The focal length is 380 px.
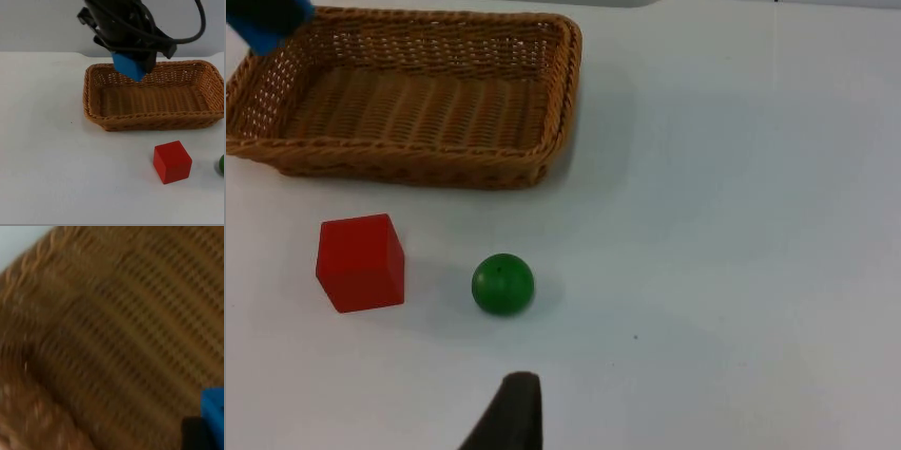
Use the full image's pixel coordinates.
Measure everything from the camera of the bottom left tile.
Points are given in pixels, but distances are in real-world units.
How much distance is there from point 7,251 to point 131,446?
182 millimetres

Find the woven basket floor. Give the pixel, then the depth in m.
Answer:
(141, 324), 0.278 m

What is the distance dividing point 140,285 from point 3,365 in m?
0.11

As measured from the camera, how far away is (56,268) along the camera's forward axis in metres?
0.26

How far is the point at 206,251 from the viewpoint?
0.926 feet

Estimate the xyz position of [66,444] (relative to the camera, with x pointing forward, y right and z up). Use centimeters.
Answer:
(25.2, -2.9, -6.9)

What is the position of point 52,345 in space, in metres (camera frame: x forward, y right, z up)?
(0.284, -0.043, -0.005)

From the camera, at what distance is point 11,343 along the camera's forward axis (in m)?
0.28

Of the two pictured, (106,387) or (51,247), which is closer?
(51,247)

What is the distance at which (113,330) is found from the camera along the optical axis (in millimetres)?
280

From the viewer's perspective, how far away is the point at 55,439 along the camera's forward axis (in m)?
0.25

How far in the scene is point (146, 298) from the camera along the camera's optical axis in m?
0.28

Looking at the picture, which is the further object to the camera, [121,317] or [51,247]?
[121,317]

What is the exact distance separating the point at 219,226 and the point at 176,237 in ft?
0.11

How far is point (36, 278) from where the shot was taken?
255 mm

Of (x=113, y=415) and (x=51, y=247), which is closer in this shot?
(x=51, y=247)

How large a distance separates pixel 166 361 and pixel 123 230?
99 millimetres

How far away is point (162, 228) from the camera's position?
0.29 meters
